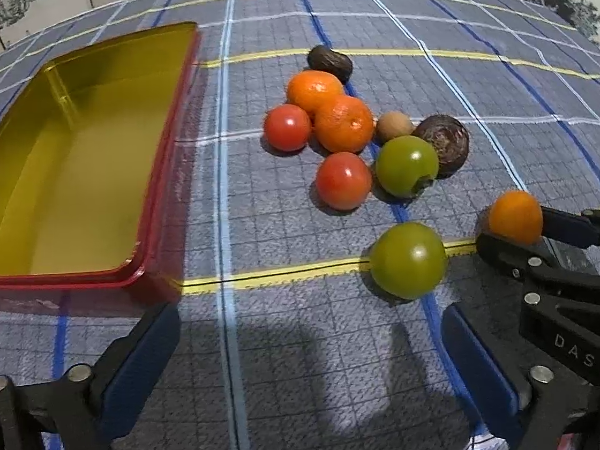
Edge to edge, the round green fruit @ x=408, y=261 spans 3.6 centimeters.
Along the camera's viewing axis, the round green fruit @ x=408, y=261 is 13.8 centimeters out.
